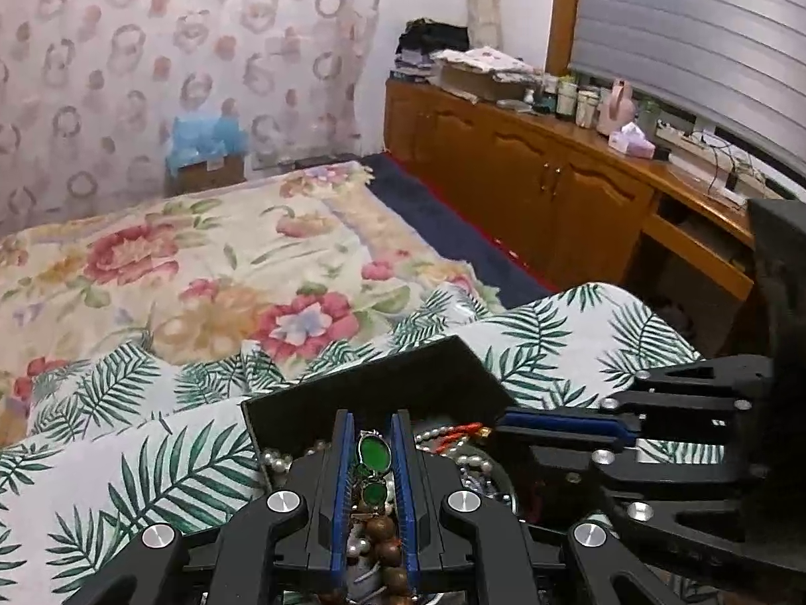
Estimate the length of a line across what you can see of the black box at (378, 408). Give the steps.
Actual span ≈ 13.3 cm
Endpoints: (255, 445), (490, 375)
Span in the image = sqrt((490 - 255)^2 + (445 - 375)^2) = 245 px
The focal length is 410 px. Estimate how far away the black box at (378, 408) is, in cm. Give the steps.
Depth = focal length * actual span / span in the image = 410 * 13.3 / 245 = 22.3 cm
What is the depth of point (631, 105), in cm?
113.3
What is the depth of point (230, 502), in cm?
20.2
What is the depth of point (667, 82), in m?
1.085
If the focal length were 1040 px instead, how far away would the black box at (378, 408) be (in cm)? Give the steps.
Depth = focal length * actual span / span in the image = 1040 * 13.3 / 245 = 56.5 cm
